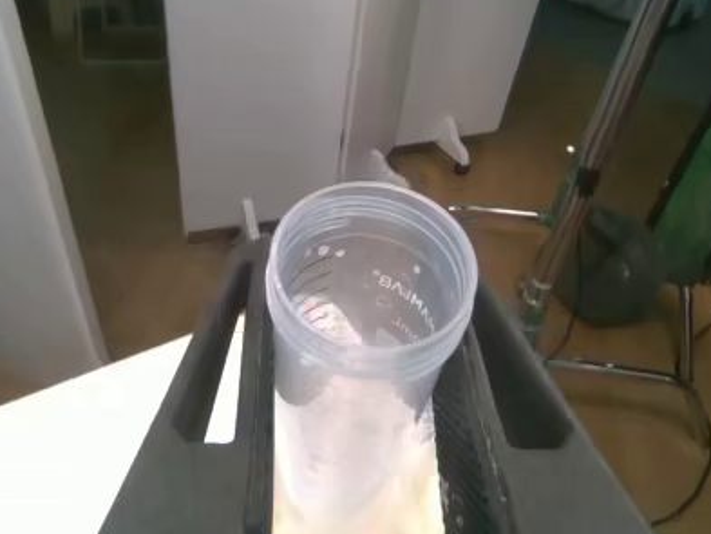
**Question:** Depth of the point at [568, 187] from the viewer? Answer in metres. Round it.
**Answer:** Approximately 0.9 m

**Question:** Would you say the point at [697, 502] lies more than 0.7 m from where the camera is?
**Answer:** Yes

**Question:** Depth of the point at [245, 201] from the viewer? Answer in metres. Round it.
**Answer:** Approximately 1.4 m

